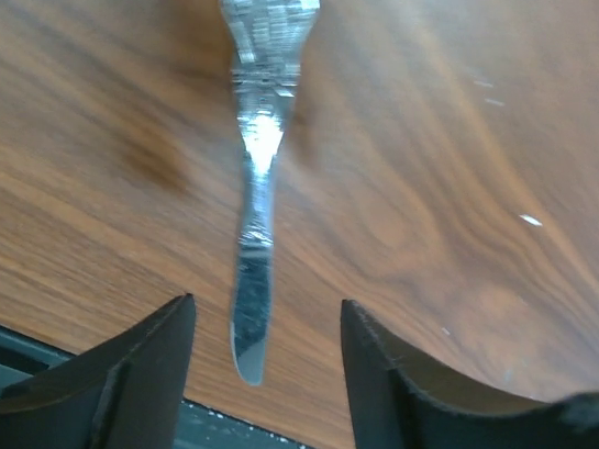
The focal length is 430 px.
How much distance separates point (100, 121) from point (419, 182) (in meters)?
0.127

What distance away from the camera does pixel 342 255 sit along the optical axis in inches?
8.13

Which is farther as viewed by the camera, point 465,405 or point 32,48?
point 32,48

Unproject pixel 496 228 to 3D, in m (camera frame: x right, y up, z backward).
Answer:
(0.096, -0.002, -0.210)

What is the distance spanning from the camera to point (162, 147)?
157 mm

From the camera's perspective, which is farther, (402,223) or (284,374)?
(284,374)

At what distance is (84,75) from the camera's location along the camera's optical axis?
137mm

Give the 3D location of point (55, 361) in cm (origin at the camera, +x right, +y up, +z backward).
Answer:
(-13.3, -7.5, -22.6)

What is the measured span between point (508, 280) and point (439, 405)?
0.198 m

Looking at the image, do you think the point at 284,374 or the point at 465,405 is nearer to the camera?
the point at 465,405

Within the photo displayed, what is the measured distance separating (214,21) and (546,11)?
11.0cm

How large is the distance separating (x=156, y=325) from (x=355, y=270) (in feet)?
0.404

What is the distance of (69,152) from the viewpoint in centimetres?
15.3

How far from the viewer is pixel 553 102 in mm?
168

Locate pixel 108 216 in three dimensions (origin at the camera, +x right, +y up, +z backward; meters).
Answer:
(-0.079, 0.003, -0.174)

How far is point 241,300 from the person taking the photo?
0.215m

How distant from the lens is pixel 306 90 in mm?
151

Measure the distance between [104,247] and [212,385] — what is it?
0.128 metres

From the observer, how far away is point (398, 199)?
0.620 feet

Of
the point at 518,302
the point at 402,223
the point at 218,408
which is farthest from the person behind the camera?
the point at 218,408

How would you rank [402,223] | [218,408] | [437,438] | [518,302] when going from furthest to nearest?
[218,408] → [518,302] → [402,223] → [437,438]

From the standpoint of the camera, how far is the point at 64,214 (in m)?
0.170

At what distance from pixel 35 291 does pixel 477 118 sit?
20.7cm
